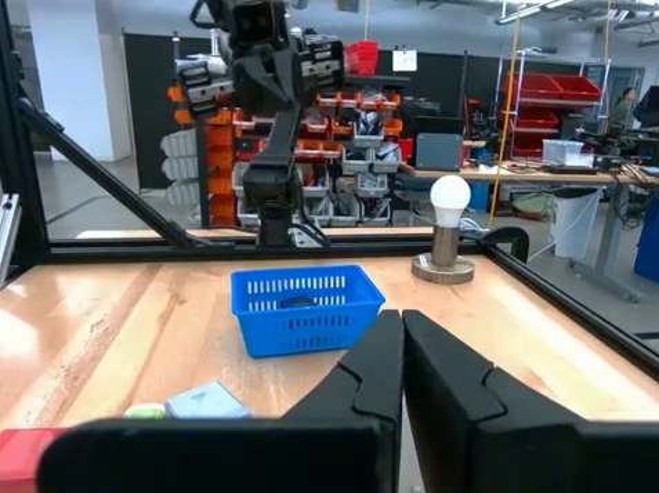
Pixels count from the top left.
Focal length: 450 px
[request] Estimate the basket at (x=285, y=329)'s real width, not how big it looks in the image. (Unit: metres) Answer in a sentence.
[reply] Edge to edge, the basket at (x=285, y=329) spans 0.143 m.
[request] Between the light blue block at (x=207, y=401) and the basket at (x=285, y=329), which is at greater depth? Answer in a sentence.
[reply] Depth comparison of the light blue block at (x=207, y=401) and the basket at (x=285, y=329): the farther is the basket.
